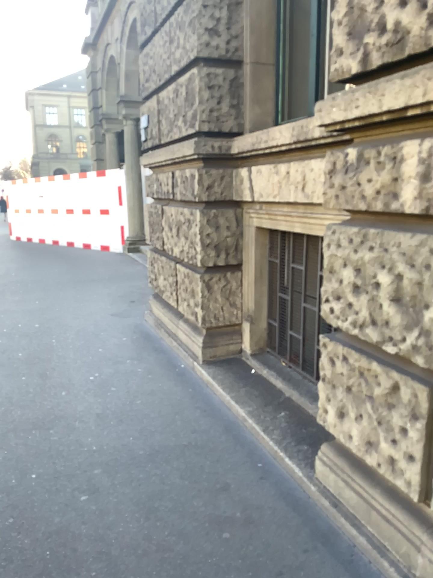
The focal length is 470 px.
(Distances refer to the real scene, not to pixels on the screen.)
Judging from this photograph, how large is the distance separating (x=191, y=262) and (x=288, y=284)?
902 mm

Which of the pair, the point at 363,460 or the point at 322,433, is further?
the point at 322,433

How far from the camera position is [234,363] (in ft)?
12.5

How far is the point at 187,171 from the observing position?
12.9 feet

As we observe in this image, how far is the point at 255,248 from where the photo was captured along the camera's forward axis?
365 centimetres

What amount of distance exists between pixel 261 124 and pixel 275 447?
2347 mm

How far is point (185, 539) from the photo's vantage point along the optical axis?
6.68 ft

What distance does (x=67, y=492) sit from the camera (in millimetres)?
2404

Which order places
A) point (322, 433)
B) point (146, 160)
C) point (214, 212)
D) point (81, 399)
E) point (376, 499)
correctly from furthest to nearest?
point (146, 160), point (214, 212), point (81, 399), point (322, 433), point (376, 499)

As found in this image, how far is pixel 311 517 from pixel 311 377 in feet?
4.07

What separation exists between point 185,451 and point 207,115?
2395 mm

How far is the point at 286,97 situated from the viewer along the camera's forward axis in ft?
12.6

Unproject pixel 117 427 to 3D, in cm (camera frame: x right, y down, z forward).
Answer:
(-63, 93, 304)

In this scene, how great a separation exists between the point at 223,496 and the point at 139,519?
1.35 feet

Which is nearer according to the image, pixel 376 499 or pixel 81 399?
pixel 376 499

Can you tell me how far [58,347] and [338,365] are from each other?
3197 millimetres

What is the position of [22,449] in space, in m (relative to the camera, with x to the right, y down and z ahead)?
(-1.15, 1.00, 2.82)

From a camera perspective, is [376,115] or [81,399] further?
[81,399]

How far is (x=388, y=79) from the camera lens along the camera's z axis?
5.29 feet

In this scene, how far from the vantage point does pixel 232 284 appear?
12.4 feet

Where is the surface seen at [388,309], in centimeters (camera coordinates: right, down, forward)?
(64, 10, 175)

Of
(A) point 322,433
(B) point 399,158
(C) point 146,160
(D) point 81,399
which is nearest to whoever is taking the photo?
(B) point 399,158

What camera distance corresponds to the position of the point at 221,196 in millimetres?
3717
